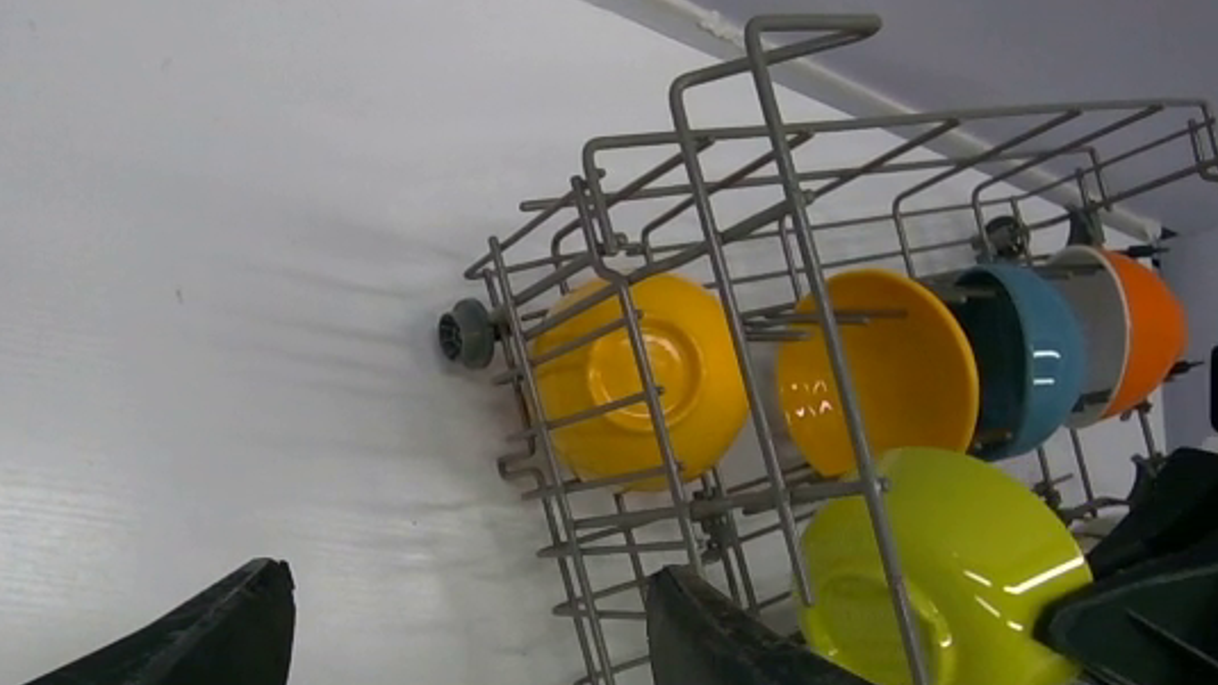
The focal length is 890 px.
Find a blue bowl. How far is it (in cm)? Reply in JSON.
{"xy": [1025, 333], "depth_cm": 47.4}
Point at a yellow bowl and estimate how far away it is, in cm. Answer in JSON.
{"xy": [686, 328], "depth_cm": 38.5}
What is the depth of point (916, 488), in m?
0.329
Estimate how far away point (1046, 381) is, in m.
0.477
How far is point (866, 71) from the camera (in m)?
0.639
